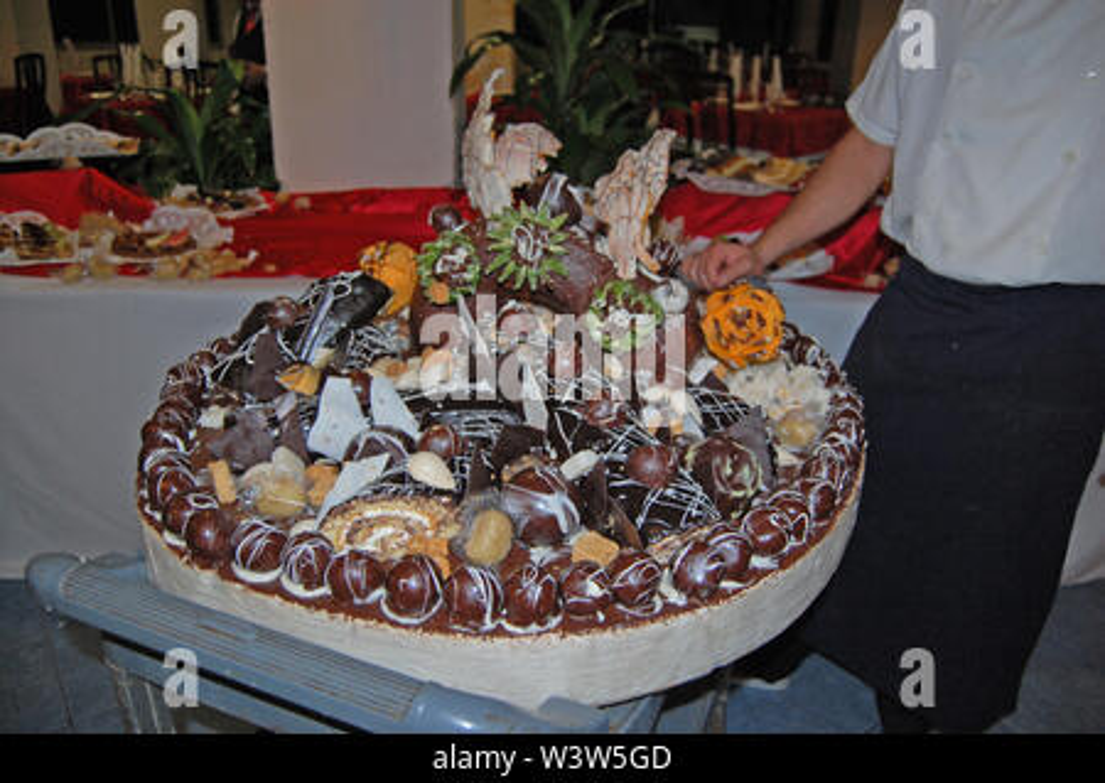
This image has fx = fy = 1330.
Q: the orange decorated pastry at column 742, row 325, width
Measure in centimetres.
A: about 10.7 cm
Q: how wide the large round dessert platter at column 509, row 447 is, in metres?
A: about 0.835 m
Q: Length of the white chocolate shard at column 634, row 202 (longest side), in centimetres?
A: about 18.9 cm
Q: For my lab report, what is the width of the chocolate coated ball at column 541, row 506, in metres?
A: about 0.086 m
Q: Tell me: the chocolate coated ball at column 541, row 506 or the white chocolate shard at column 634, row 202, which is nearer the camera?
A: the chocolate coated ball
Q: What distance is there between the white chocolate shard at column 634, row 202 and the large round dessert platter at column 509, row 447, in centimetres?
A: about 37.3 cm
